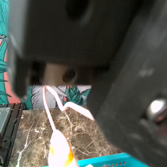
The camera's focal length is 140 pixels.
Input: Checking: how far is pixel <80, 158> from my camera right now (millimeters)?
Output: around 440 millimetres
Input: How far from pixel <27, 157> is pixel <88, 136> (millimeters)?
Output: around 220 millimetres
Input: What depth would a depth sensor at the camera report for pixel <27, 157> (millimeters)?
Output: around 435 millimetres
